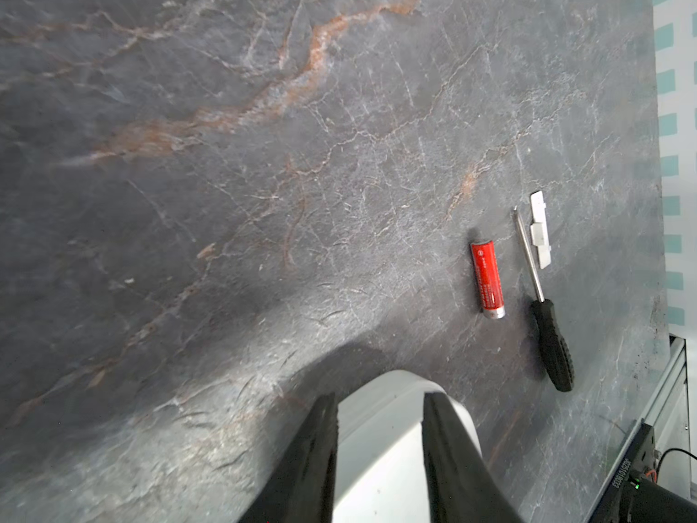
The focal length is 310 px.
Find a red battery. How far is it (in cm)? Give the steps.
Position in the image: (483, 249)
Edge pixels: (481, 242), (495, 318)
Apparent size = √((495 − 481)² + (318 − 242)²) = 77 px
Real size ≈ 4.8 cm
Depth = focal length × real size ÷ apparent size = 310 × 4.8 ÷ 77 = 19.3 cm
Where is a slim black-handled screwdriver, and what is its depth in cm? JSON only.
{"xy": [553, 344], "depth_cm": 23.9}
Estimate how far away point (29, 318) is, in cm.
8.8
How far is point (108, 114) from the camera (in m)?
0.097
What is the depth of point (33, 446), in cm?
8.9
